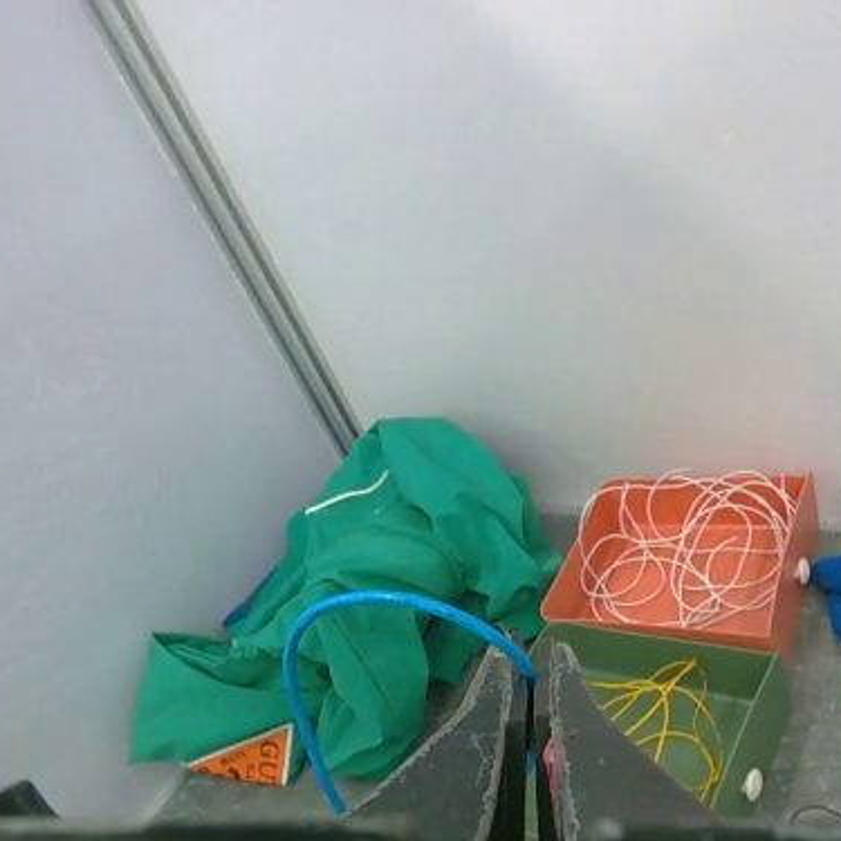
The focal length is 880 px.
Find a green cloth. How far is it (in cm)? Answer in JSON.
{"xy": [447, 532], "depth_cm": 76.7}
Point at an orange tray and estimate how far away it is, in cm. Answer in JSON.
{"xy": [651, 606], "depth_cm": 77.4}
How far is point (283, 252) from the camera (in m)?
0.886
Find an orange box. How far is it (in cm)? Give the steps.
Position in the image: (622, 555)
Edge pixels: (582, 533), (806, 567)
Size in the image = √((806 - 582)² + (567 - 533)²) = 227 px
Actual size ≈ 20.2 cm
Depth = focal length × actual size / size in the image = 880 × 20.2 / 227 = 78.3 cm
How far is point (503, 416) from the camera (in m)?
0.910
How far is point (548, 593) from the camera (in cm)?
74.6
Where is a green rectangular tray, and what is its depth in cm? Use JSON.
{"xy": [736, 678], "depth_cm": 65.7}
